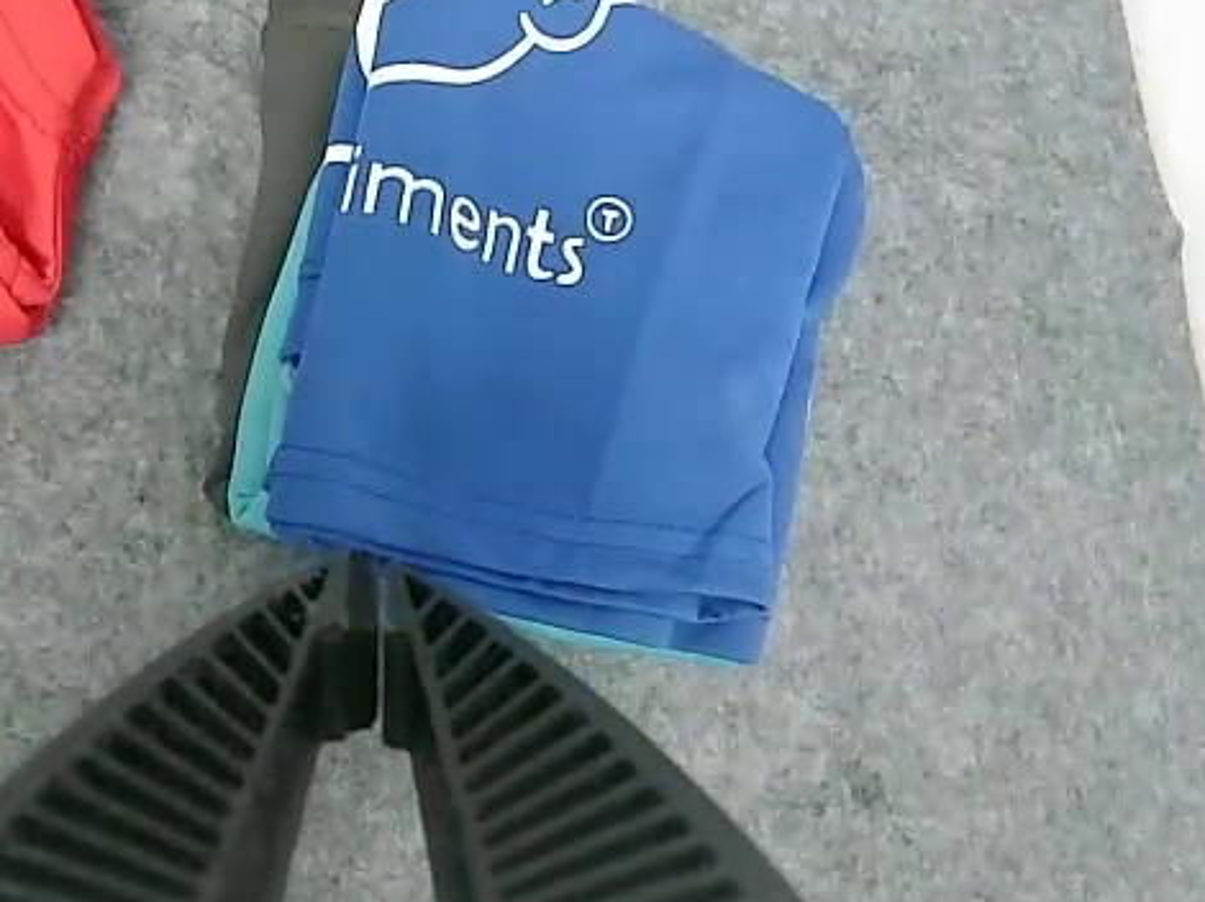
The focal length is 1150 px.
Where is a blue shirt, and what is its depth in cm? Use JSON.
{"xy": [557, 295], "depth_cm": 28.8}
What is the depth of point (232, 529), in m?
0.30
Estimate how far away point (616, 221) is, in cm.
29.4
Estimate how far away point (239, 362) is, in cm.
31.1
